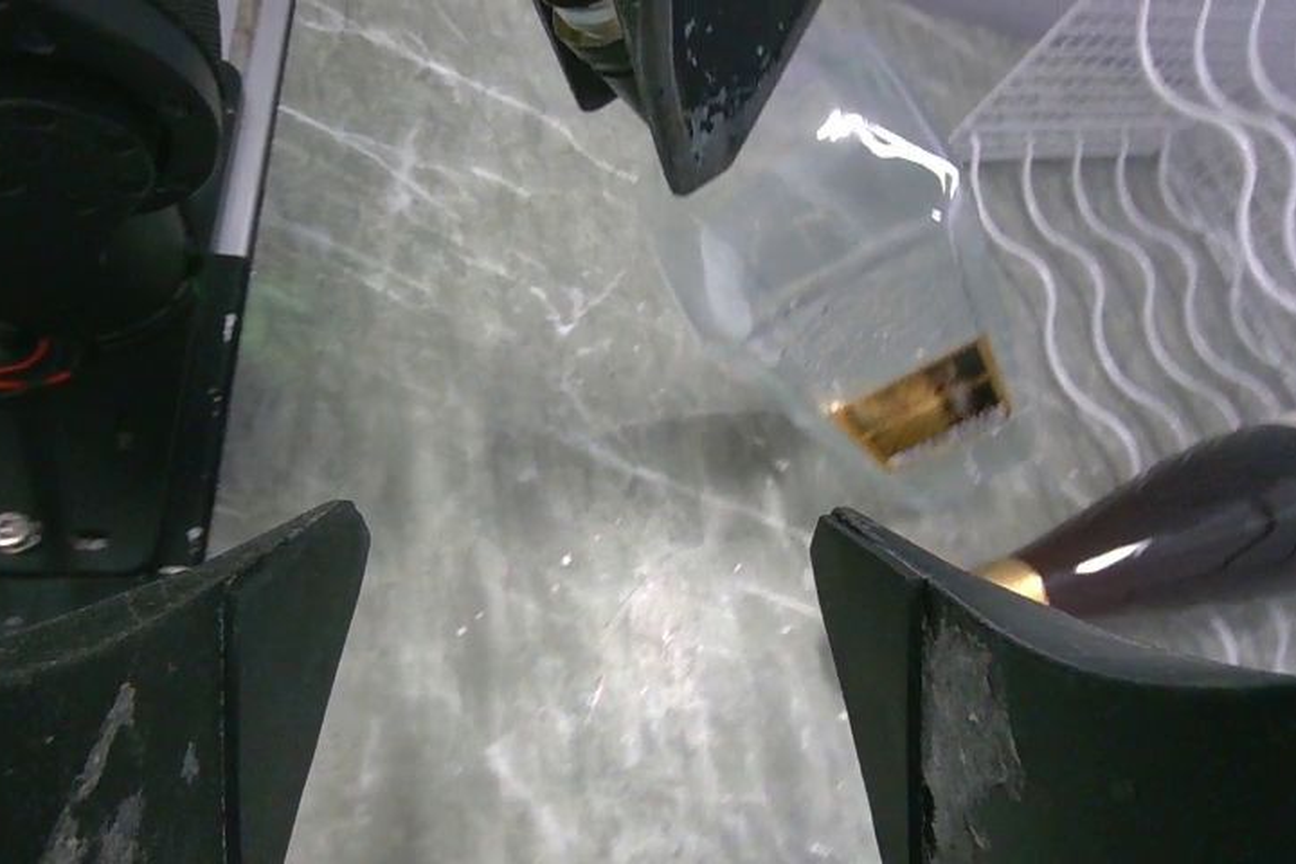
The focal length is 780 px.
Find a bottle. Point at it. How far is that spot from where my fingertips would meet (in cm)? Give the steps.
Where the fingertips would meet: at (586, 526), depth ≈ 14.9 cm
Bottle: at (1241, 517), depth ≈ 31.1 cm
Ahead = object depth − fingertip depth = 31.1 − 14.9 = 16.2 cm
Right of the fingertips ≈ 25.7 cm
Down from the fingertips ≈ 1.7 cm
Distance = √(ahead² + right² + down²) = √(16.2² + 25.7² + 1.7²) = 30.4 cm
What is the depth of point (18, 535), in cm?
22.4
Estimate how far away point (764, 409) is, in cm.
33.4
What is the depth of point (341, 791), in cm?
23.3
